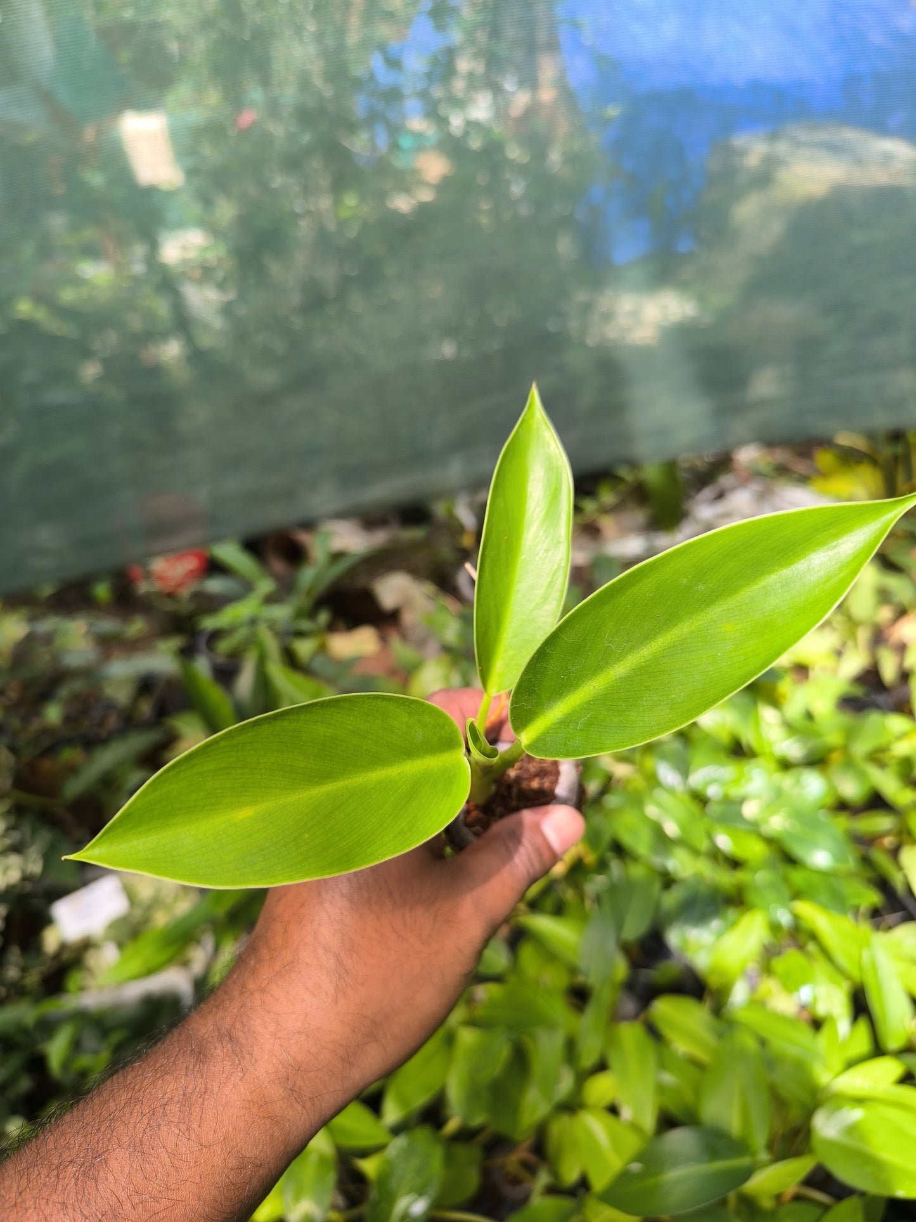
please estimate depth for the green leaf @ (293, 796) 26.2 cm
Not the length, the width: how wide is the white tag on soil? 3.2 cm
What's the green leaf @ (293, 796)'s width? 5.2 cm
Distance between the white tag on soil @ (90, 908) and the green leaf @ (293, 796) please 37.9 cm
